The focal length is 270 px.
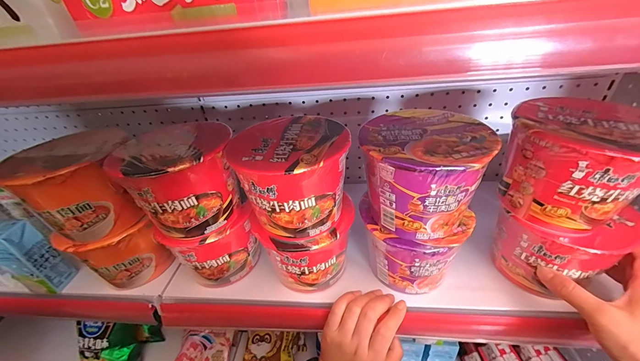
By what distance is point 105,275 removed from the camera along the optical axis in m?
0.38

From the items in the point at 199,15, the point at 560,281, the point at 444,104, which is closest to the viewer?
the point at 199,15

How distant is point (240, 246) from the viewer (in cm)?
37.2

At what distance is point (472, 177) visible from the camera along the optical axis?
0.25m

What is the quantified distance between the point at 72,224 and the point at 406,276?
400 mm

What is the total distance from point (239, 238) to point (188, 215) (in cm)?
8.3

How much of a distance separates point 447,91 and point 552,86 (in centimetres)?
16.3

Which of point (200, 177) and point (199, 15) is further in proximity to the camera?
point (200, 177)

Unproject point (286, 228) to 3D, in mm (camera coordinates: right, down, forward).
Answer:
(-37, 52, 300)

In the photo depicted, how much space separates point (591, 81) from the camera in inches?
17.02

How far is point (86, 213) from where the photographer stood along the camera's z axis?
0.32 meters

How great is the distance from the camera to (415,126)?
305 millimetres

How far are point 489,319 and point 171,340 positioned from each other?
0.70m

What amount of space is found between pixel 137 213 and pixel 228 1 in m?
0.30

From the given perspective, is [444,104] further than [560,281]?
Yes

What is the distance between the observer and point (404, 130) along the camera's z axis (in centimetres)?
29.8

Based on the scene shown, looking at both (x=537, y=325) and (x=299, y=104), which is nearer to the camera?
(x=537, y=325)

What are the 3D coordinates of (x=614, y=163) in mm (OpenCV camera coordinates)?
(244, -14, 226)

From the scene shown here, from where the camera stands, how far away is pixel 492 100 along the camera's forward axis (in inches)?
18.33

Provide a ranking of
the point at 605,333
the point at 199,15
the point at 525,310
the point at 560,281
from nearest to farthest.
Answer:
the point at 199,15
the point at 605,333
the point at 560,281
the point at 525,310

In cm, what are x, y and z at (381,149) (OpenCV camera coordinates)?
(6.0, -3.0, 26.5)

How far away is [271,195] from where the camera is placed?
27.0 centimetres

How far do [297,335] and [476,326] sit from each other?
403 mm
